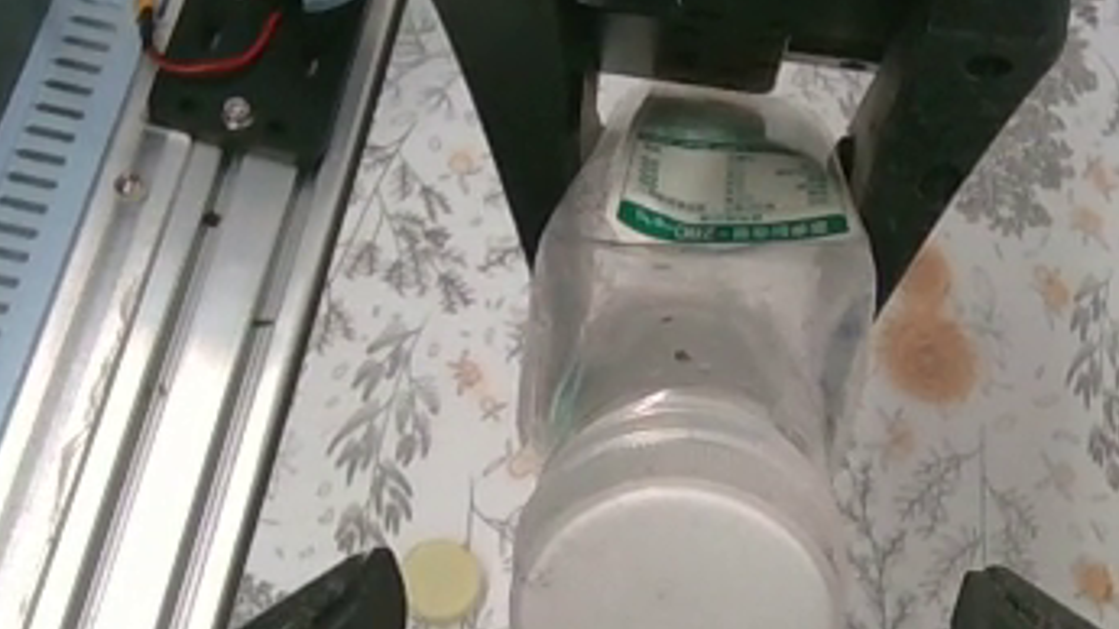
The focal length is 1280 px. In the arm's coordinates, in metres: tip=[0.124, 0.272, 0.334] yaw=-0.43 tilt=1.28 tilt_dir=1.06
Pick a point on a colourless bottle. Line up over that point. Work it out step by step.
Colourless bottle: at (685, 500)
Spot straight below the gripper: (675, 593)
Error right in the picture ≈ -0.002 m
Error up in the picture ≈ 0.008 m
Picture right, in the arm's axes = (cos(yaw), sin(yaw)) = (cos(-0.43), sin(-0.43)) = (0.909, -0.417)
Picture up, in the arm's axes = (-sin(yaw), cos(yaw)) = (0.417, 0.909)
Move = error right · picture right + error up · picture up = -0.002 · (0.909, -0.417) + 0.008 · (0.417, 0.909) = (0.002, 0.008) m
New position = tip + move = (0.124, 0.272) + (0.002, 0.008) = (0.126, 0.280) m
Length of the move = √(0.002² + 0.008²) = 0.008 m
Lined up before the move (within 0.02 m)? 0.008 < 0.02, so yes
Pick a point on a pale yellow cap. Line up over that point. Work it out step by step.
Pale yellow cap: at (436, 585)
Spot straight below the gripper: (675, 593)
Error right in the picture ≈ -0.006 m
Error up in the picture ≈ 0.090 m
Picture right, in the arm's axes = (cos(yaw), sin(yaw)) = (cos(-0.43), sin(-0.43)) = (0.909, -0.417)
Picture up, in the arm's axes = (-sin(yaw), cos(yaw)) = (0.417, 0.909)
Move = error right · picture right + error up · picture up = -0.006 · (0.909, -0.417) + 0.090 · (0.417, 0.909) = (0.032, 0.084) m
New position = tip + move = (0.124, 0.272) + (0.032, 0.084) = (0.156, 0.356) m
Length of the move = √(0.032² + 0.084²) = 0.090 m
Lined up before the move (within 0.02 m)? 0.090 ≥ 0.02, so no
